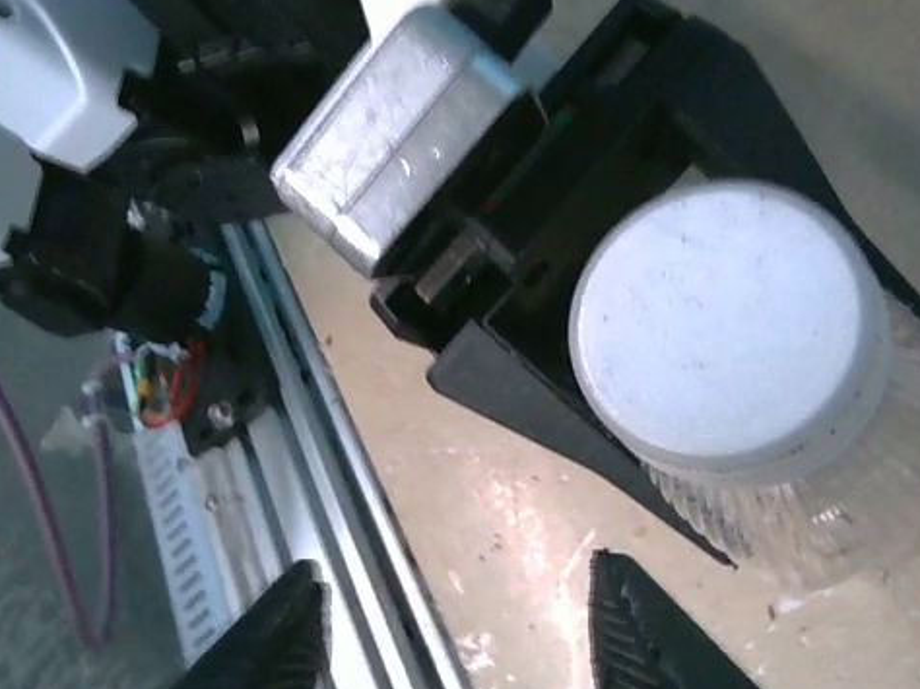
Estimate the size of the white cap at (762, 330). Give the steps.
True span ≈ 3.9 cm
Edges: (574, 357), (885, 313)
Span in the image = √((885 - 574)² + (357 - 313)²) = 314 px
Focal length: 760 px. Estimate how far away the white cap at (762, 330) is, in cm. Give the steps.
Distance from the camera = focal length × true span / span in the image = 760 × 3.9 / 314 = 9.4 cm
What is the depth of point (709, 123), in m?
0.16
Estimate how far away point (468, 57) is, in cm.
11.8
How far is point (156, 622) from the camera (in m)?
0.43
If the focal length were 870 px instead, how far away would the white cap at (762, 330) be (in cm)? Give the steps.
Distance from the camera = focal length × true span / span in the image = 870 × 3.9 / 314 = 10.8 cm
